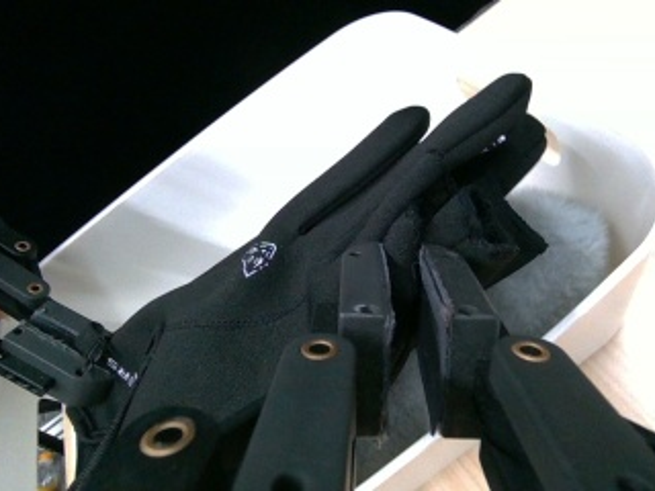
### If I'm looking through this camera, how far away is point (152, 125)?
About 66.7 cm.

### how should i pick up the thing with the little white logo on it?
pinch a fold of the fabric firmly and lift slowly so it doesn't slip or drag other stuff along.

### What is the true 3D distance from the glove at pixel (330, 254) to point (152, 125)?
About 62.1 cm.

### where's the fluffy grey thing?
in the white bin, partly under the black glove

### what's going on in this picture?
a black robot gripper is reaching over a white bin at a black glove with a small white logo, with something grey and fluffy underneath and another robot arm at the left.

